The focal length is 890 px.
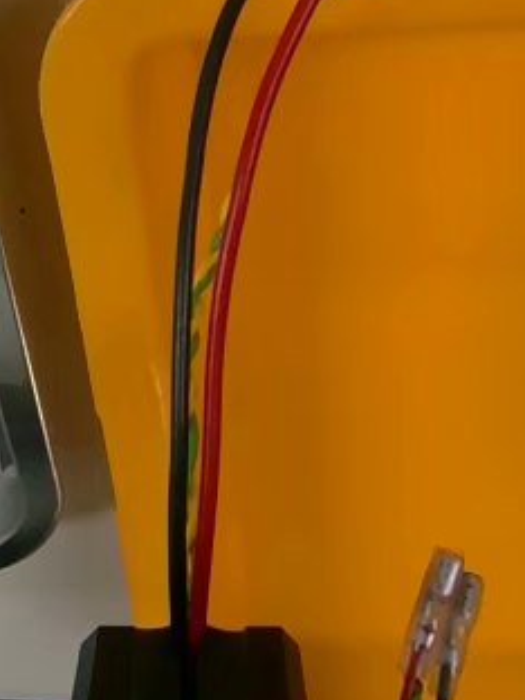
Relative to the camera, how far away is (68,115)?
0.498ft

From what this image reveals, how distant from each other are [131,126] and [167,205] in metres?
0.029

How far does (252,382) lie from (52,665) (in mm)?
160

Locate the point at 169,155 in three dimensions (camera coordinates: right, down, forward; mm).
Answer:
(-19, -41, 182)

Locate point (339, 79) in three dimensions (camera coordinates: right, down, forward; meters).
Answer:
(0.019, -0.066, 0.212)

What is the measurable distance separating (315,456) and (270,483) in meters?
0.018

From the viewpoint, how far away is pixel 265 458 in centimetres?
28.1

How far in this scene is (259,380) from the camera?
0.264m

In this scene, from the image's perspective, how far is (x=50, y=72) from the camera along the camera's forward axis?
0.147 meters

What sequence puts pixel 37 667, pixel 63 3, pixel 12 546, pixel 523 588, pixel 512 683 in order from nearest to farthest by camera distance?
pixel 63 3 → pixel 12 546 → pixel 523 588 → pixel 512 683 → pixel 37 667

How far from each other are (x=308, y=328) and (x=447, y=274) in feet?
0.135

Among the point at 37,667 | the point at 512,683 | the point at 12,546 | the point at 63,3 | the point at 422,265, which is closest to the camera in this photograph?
the point at 63,3

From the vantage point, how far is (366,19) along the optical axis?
0.141 metres

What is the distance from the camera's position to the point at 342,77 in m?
0.211

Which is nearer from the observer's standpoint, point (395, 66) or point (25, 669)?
point (395, 66)

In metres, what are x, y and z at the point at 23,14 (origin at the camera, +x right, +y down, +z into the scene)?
(-0.059, -0.083, 0.208)

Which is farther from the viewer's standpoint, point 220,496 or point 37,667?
point 37,667

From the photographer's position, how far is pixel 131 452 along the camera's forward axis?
0.196 meters

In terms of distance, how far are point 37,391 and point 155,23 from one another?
12.2 cm

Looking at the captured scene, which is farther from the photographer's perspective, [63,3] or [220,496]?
[220,496]

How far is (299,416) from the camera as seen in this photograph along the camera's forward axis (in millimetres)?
271

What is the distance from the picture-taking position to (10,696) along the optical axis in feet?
1.196

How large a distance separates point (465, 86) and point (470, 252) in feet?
0.149
